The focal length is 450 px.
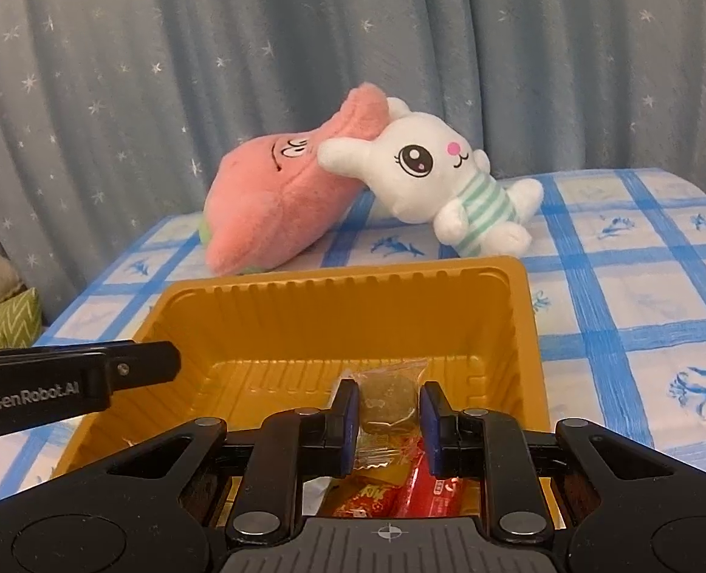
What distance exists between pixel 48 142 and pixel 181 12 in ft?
1.22

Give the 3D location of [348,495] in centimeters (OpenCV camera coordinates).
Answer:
(-0.4, 10.4, 21.1)

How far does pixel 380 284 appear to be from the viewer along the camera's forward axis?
11.60 inches

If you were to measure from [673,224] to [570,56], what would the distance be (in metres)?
0.24

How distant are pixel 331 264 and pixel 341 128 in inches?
5.53

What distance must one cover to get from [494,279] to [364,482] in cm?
14.4

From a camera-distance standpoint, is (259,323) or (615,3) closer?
(259,323)

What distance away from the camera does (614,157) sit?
1.834ft

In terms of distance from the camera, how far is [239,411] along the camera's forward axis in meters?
0.31

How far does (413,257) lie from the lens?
1.444 ft

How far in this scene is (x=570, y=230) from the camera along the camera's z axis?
1.367 ft

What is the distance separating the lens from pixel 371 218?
52.7 centimetres

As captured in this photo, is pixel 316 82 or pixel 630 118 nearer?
pixel 630 118

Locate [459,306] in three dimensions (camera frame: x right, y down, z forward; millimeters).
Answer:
(68, 13, 287)

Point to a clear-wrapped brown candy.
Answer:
[387,389]

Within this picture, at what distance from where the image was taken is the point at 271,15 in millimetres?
563

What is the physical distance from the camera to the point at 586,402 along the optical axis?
0.25 meters

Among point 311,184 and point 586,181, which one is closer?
point 311,184
